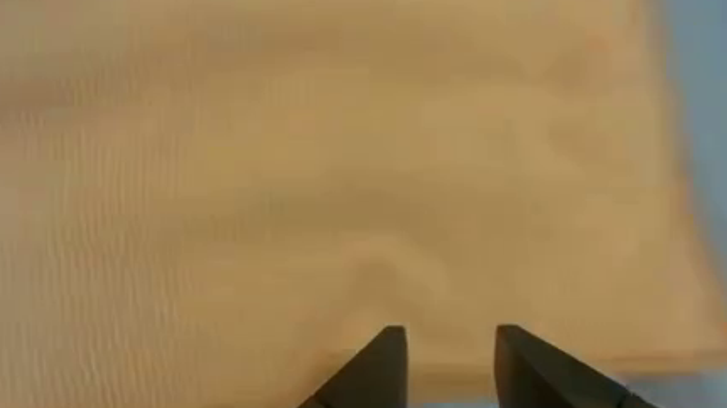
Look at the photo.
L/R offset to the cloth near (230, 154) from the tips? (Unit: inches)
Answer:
2.2 inches left.
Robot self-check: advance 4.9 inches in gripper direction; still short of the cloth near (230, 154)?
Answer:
No.
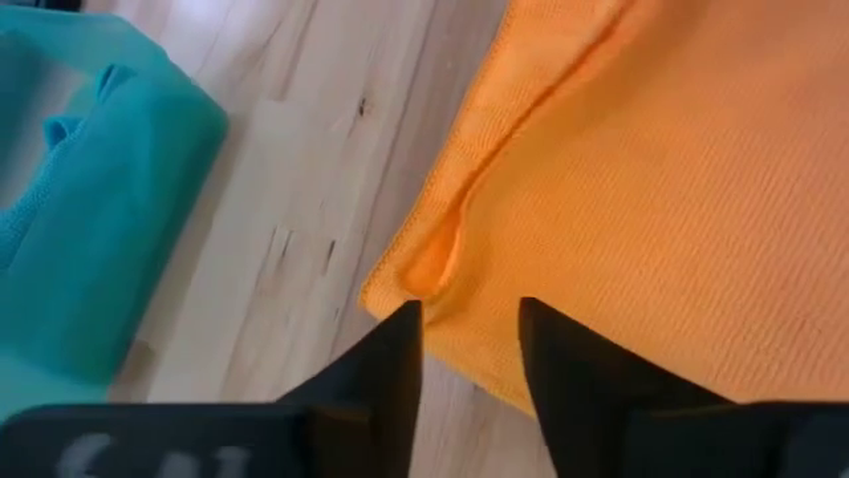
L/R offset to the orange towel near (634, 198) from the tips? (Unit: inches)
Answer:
2.6 inches right.
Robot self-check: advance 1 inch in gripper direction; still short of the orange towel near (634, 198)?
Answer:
Yes.
